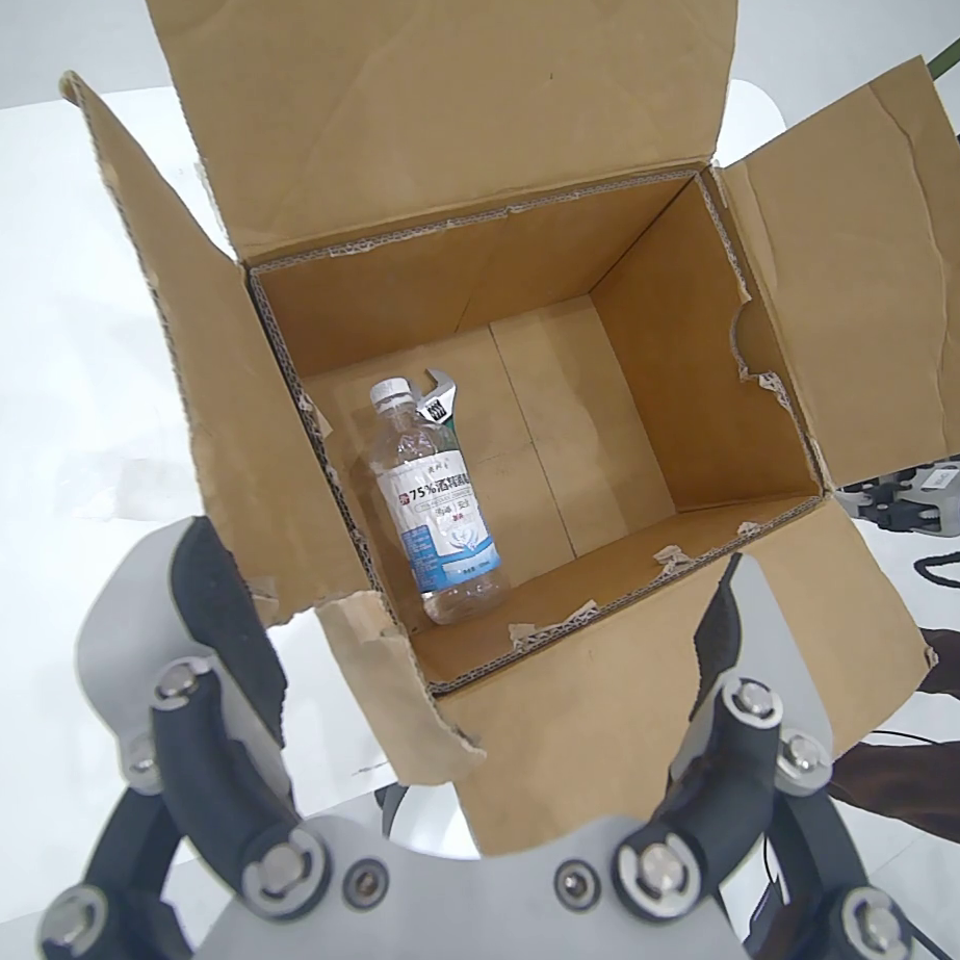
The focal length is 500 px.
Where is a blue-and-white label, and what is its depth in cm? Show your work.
Pixel: (433, 500)
Edge pixels: (417, 460), (461, 582)
Size in the image = sqrt((461 - 417)**2 + (582 - 460)**2) = 130 px
Actual size ~ 9.1 cm
Depth = focal length * actual size / size in the image = 500 * 9.1 / 130 = 35.0 cm
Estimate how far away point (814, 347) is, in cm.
30.8
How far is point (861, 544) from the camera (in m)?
0.30
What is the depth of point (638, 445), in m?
0.47
